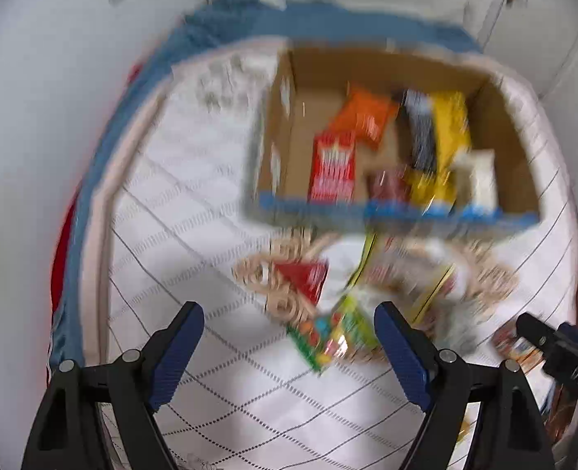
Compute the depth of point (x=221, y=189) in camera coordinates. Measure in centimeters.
~31.7 cm
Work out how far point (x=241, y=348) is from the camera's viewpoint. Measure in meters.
~0.262 m
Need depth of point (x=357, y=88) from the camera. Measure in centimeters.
~33.8 cm
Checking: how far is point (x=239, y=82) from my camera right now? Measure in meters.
~0.369 m
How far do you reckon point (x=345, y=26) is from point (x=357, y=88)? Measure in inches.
~31.4 in
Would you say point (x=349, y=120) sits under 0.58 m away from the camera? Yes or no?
yes
